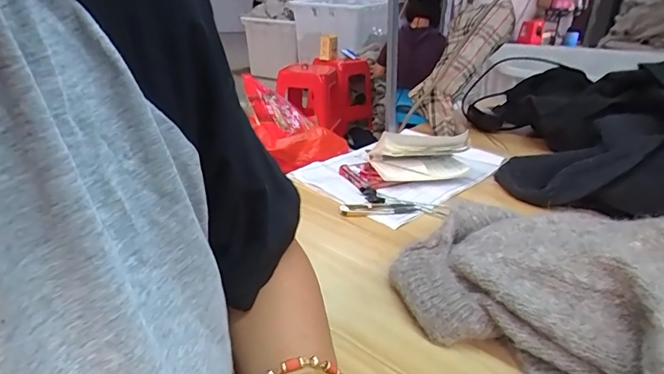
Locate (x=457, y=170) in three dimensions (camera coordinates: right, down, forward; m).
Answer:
(0.186, -0.025, 0.637)

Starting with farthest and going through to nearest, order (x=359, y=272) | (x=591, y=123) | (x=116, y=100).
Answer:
1. (x=591, y=123)
2. (x=359, y=272)
3. (x=116, y=100)

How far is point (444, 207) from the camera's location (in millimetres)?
556

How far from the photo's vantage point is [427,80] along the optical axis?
2.822ft

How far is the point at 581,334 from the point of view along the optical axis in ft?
1.014

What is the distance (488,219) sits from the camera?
484 mm

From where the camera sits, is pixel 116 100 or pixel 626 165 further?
pixel 626 165

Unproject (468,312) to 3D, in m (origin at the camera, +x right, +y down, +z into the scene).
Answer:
(0.111, 0.102, 0.350)

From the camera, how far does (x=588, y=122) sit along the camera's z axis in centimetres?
66.9

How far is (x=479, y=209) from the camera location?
0.486m

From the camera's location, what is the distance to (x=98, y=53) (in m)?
0.159

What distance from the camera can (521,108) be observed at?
2.595 ft

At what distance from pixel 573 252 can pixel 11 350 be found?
1.207ft

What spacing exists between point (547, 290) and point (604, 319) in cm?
4.1

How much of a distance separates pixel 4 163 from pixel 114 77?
0.049m

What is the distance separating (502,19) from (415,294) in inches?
23.27

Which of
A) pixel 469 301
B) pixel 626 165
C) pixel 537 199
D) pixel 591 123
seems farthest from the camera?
pixel 591 123

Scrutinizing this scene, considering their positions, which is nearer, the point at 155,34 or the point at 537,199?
the point at 155,34

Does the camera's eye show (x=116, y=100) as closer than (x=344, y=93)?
Yes

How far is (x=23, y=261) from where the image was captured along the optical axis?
135mm

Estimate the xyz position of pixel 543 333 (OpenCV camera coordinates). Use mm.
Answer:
(158, 110, 323)

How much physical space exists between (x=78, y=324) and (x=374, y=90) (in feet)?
8.853

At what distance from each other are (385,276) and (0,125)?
36.0 cm
